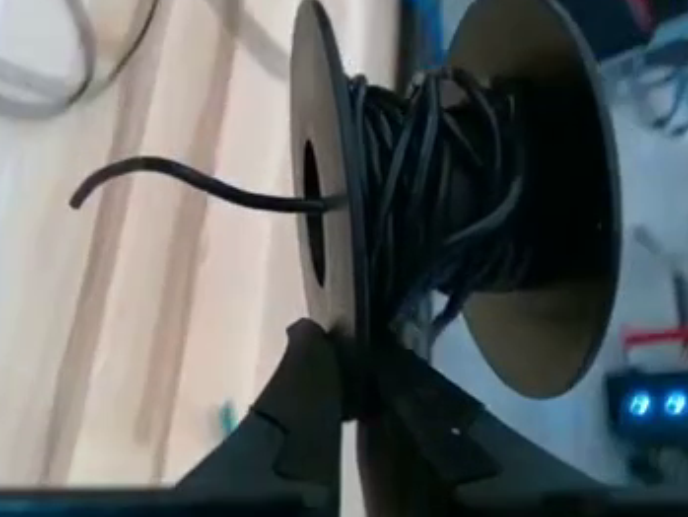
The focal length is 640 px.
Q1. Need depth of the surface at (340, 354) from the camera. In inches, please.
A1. Maybe 3.6 inches.

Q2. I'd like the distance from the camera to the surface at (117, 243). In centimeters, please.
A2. It's 28.7 centimeters away.

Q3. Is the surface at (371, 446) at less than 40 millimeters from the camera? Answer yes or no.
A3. No

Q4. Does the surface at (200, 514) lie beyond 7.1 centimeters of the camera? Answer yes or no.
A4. No

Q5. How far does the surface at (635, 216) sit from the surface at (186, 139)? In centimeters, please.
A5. Approximately 324.3 centimeters.

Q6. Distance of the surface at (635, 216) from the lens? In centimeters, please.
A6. Somewhere near 320.9 centimeters.

